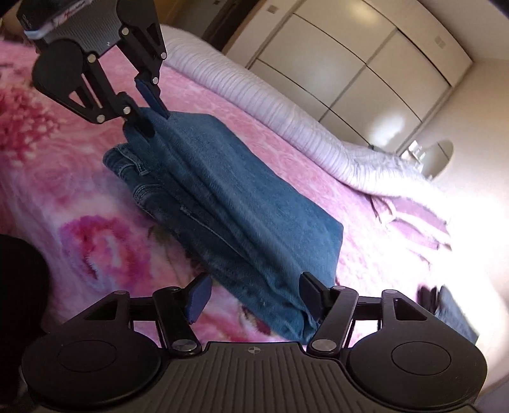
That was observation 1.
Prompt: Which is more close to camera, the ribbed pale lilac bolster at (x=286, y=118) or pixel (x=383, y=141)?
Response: The ribbed pale lilac bolster at (x=286, y=118)

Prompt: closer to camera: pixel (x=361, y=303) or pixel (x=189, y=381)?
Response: Pixel (x=189, y=381)

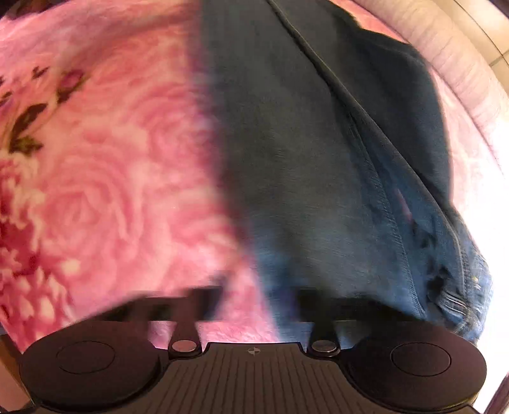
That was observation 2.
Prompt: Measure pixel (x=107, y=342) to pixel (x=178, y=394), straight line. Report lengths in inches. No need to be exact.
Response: 1 in

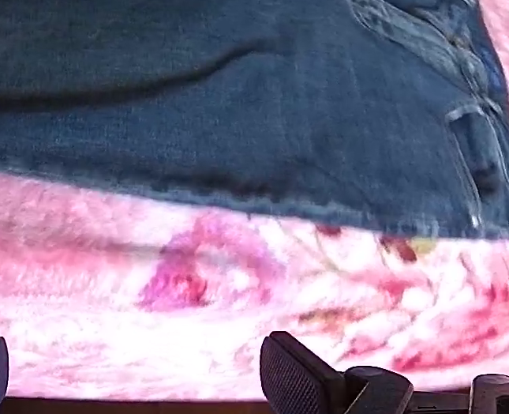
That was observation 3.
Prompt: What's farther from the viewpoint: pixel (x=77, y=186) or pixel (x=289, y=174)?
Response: Pixel (x=289, y=174)

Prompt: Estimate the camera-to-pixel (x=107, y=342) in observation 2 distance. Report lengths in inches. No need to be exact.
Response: 2 in

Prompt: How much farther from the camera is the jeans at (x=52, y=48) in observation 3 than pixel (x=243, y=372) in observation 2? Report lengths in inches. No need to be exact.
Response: 12 in

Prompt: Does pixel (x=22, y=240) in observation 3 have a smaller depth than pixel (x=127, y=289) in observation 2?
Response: Nope

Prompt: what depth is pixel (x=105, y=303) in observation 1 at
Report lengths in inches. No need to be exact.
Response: 3 in

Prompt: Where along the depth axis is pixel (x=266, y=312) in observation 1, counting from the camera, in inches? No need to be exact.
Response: 7 in

